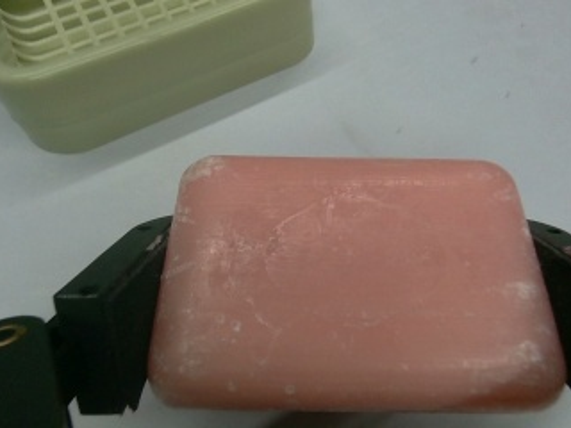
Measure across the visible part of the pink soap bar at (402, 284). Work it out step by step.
True size ≈ 7.1 cm
Edges: (162, 281), (542, 287)
Apparent size = sqrt((542 - 162)^2 + (287 - 281)^2) = 380 px
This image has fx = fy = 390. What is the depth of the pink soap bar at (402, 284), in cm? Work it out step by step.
Depth = focal length * true size / apparent size = 390 * 7.1 / 380 = 7.3 cm
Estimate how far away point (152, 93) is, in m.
0.140
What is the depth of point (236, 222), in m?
0.075
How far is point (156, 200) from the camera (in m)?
0.135
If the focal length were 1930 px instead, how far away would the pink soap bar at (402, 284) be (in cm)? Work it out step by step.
Depth = focal length * true size / apparent size = 1930 * 7.1 / 380 = 36.1 cm
